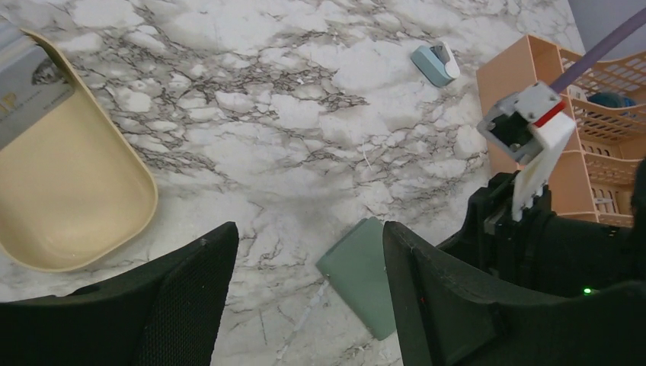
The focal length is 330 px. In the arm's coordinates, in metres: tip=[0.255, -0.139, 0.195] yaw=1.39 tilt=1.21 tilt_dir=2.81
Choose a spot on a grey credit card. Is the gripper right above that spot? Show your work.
Grey credit card: pixel (27, 91)
Spot straight below the gripper: (241, 261)
Offset right in the picture: about -0.176 m
Offset up in the picture: about 0.117 m
Picture right, in the arm's axes = (cos(yaw), sin(yaw)) = (cos(1.39), sin(1.39)) = (0.180, 0.984)
Picture up, in the arm's axes = (-sin(yaw), cos(yaw)) = (-0.984, 0.180)
Move = offset right * picture right + offset up * picture up = -0.176 * (0.180, 0.984) + 0.117 * (-0.984, 0.180) = (-0.147, -0.152) m
New position = tip + move = (0.255, -0.139) + (-0.147, -0.152) = (0.108, -0.291) m
Distance to move = sqrt((-0.147)^2 + (-0.152)^2) = 0.211 m
Lined up (within 0.02 m)? 0.211 >= 0.02, so no
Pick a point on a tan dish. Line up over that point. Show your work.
Tan dish: pixel (84, 207)
Spot straight below the gripper: (241, 261)
Offset right in the picture: about -0.132 m
Offset up in the picture: about 0.039 m
Picture right, in the arm's axes = (cos(yaw), sin(yaw)) = (cos(1.39), sin(1.39)) = (0.180, 0.984)
Picture up, in the arm's axes = (-sin(yaw), cos(yaw)) = (-0.984, 0.180)
Move = offset right * picture right + offset up * picture up = -0.132 * (0.180, 0.984) + 0.039 * (-0.984, 0.180) = (-0.062, -0.123) m
New position = tip + move = (0.255, -0.139) + (-0.062, -0.123) = (0.193, -0.262) m
Distance to move = sqrt((-0.062)^2 + (-0.123)^2) = 0.138 m
Already lined up (within 0.02 m)? 0.138 >= 0.02, so no
